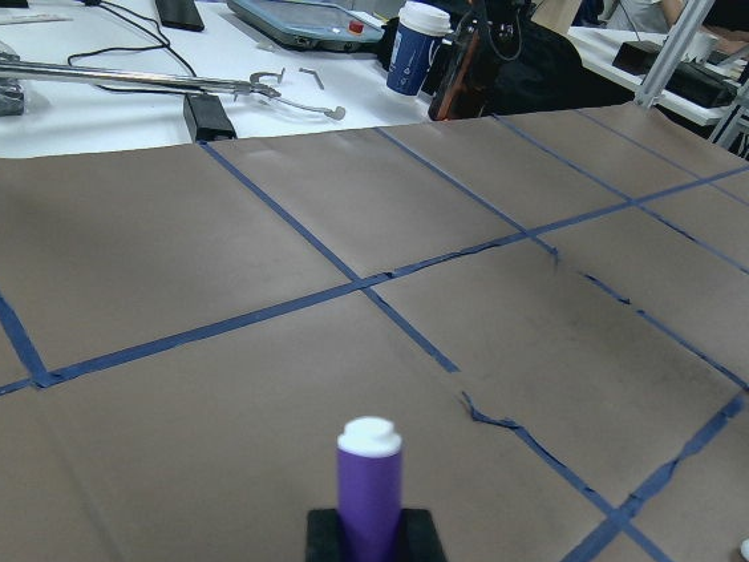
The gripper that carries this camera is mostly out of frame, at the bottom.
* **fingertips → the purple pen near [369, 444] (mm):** 36
